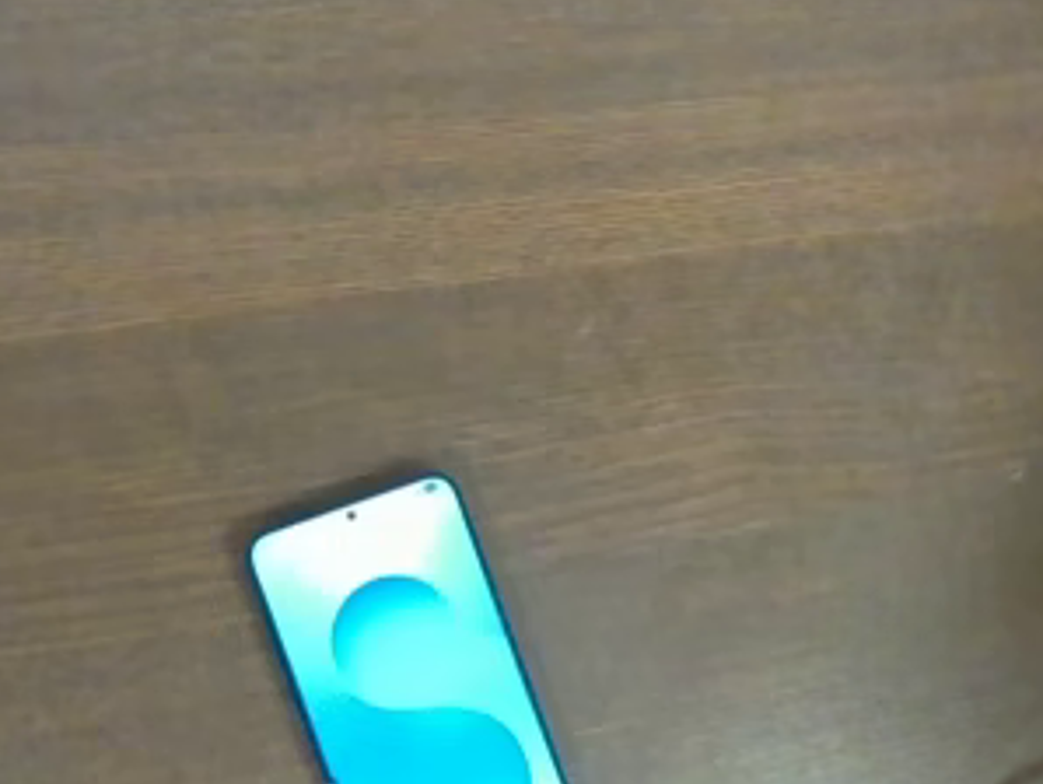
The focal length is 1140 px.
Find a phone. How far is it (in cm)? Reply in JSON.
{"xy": [411, 680], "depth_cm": 38.5}
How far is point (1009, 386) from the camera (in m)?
0.458
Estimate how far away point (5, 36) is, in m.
0.383
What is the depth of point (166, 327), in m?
0.386
